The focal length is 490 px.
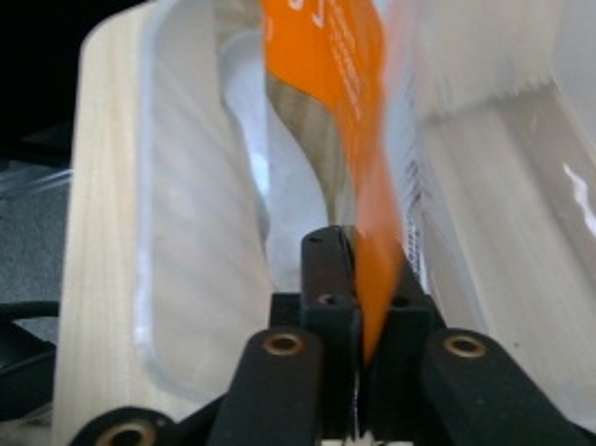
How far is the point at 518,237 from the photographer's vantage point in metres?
0.182

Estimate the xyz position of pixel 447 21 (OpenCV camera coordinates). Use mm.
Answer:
(57, -76, 184)

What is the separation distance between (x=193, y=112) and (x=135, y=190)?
112 mm

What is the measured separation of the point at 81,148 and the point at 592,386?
26.7cm

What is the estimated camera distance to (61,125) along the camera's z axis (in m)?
1.129

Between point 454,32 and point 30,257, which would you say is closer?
point 454,32

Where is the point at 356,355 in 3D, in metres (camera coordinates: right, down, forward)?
(0.009, 0.021, 0.077)

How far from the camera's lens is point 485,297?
0.176 metres

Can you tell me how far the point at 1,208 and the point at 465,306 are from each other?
4.434 ft

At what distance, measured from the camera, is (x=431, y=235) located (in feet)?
0.634

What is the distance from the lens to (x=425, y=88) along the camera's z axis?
208 mm

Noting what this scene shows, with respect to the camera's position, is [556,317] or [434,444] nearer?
[434,444]

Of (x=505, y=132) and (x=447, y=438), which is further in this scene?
(x=505, y=132)

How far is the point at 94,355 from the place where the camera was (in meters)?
0.213

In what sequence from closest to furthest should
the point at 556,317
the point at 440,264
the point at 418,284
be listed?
the point at 418,284 < the point at 556,317 < the point at 440,264

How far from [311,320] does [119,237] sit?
7.33 inches

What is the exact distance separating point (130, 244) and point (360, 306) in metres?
0.181

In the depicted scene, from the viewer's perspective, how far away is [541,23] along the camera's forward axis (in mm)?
188

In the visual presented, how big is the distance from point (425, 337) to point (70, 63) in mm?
1011

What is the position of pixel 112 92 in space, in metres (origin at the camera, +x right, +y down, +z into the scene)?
(-0.110, -0.078, 0.289)

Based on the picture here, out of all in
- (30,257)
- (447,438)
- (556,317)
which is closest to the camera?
(447,438)

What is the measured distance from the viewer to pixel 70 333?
22.1 centimetres

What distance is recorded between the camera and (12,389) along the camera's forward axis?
0.420 metres
